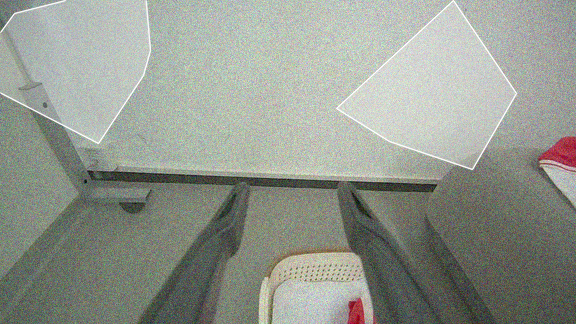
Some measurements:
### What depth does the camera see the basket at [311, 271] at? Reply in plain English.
Its depth is about 0.489 m.

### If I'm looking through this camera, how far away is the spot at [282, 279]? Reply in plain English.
That's 0.473 m.

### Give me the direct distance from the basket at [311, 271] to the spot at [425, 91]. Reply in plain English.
Close to 0.605 m.

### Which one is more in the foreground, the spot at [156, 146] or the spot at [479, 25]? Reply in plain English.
The spot at [479, 25] sits closer.

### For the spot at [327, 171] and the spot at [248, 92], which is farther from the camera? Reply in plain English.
The spot at [327, 171] is further.

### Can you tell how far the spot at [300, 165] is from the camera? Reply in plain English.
It's 0.789 m away.

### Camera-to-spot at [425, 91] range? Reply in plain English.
Close to 0.648 m.

